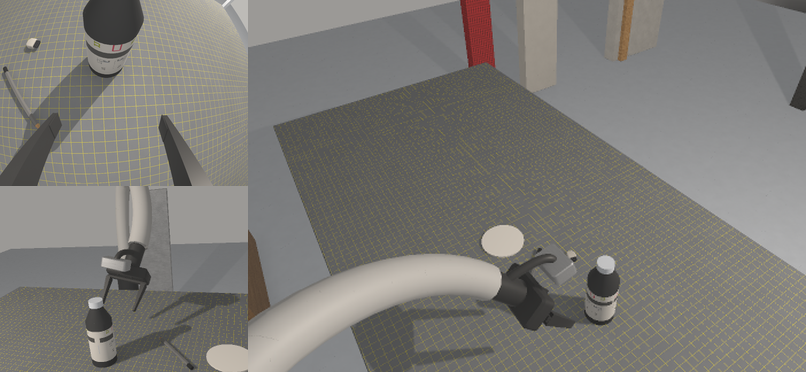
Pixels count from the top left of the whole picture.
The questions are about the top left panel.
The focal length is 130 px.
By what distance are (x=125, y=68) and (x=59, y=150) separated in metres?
0.16

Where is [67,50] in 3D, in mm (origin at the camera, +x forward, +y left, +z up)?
(187, 93, 70)

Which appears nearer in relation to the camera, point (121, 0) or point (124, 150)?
point (121, 0)

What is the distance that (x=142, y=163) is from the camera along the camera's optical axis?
0.17 m

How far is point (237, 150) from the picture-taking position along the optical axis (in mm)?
214

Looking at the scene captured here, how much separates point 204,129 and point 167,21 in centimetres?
24.5

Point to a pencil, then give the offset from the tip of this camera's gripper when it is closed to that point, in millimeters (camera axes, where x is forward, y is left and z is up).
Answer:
[20,99], offset (56, 146, 12)

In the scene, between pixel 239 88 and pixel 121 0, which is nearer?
pixel 121 0

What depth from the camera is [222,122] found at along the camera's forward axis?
218 mm

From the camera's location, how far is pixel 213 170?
0.19 meters

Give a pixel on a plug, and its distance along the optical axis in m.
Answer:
[33,43], 0.169 m

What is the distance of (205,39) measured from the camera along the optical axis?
0.26 metres

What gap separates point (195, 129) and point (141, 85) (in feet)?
0.43

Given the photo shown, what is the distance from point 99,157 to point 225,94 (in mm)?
306

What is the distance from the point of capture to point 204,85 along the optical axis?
226 millimetres

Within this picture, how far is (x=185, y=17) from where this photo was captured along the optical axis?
26.9 centimetres

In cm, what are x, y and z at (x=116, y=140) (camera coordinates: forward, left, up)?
(17.2, 1.0, -6.8)

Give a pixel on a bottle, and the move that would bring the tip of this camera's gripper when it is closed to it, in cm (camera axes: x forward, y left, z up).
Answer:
(111,34), offset (-0.1, -0.2, 6.8)

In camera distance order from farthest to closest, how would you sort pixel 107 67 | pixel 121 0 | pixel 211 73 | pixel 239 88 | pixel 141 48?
pixel 239 88, pixel 211 73, pixel 141 48, pixel 107 67, pixel 121 0

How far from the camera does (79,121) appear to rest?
0.17 meters
